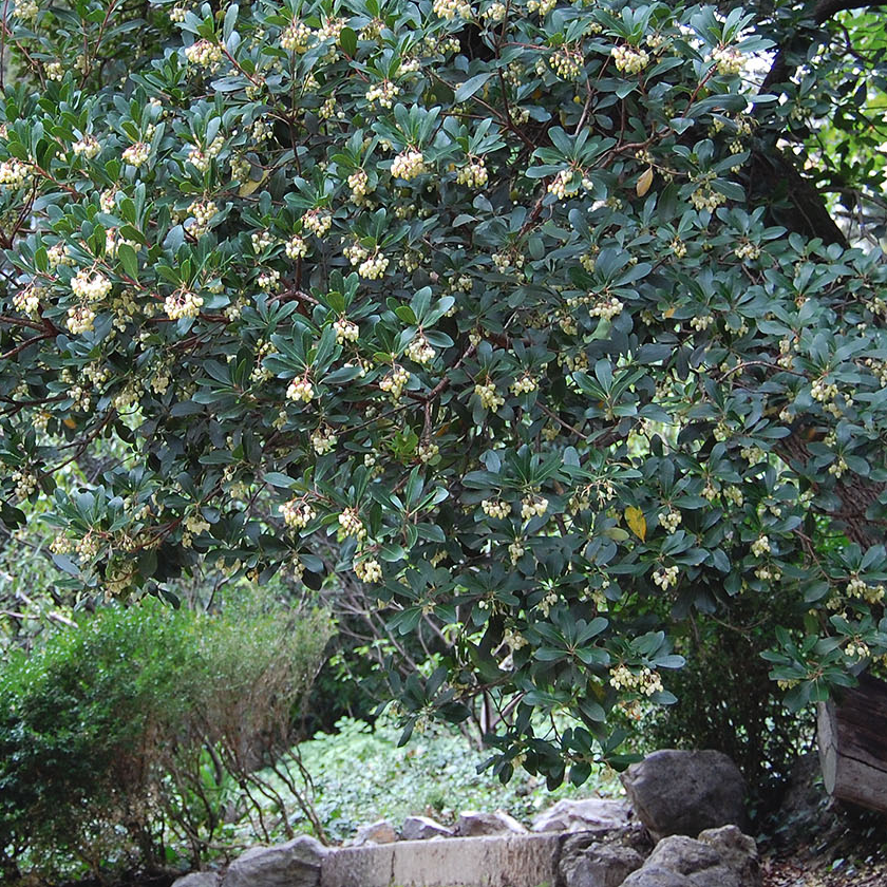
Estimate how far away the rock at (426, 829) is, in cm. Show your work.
Opposite edges: (399, 833), (453, 833)
Actual span ≈ 30.5 cm
Span in the image = 453 - 399 = 54 px
Focal length ≈ 1180 px
Depth = focal length · actual span / span in the image = 1180 · 30.5 / 54 = 666.5 cm
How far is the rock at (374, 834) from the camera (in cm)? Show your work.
Opposite edges: (350, 841), (399, 835)
Actual span ≈ 28.1 cm
Span in the image = √((399 - 350)² + (841 - 835)²) = 49 px
Depth = focal length · actual span / span in the image = 1180 · 28.1 / 49 = 676.7 cm
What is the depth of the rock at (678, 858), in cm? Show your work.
Opposite edges: (653, 849), (722, 863)
Actual span ≈ 29.0 cm
Span in the image = √((722 - 653)² + (863 - 849)²) = 70 px
Depth = focal length · actual span / span in the image = 1180 · 29.0 / 70 = 488.9 cm
